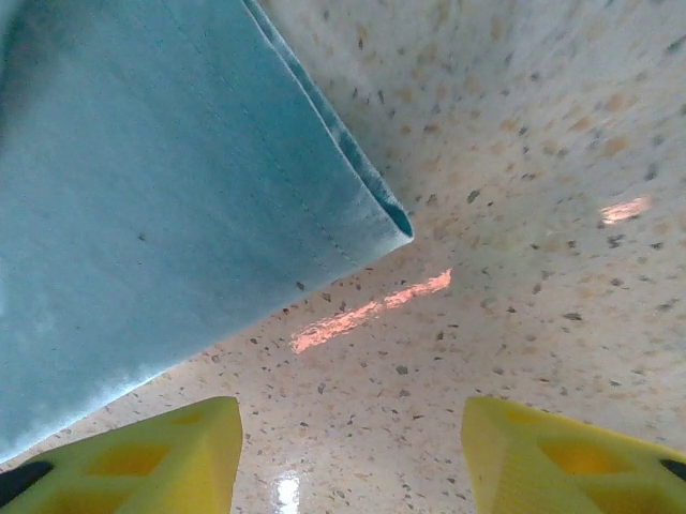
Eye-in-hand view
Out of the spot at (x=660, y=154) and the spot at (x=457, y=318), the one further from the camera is the spot at (x=457, y=318).
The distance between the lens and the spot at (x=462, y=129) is 0.089 meters.
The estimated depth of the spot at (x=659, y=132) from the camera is 0.083 meters.
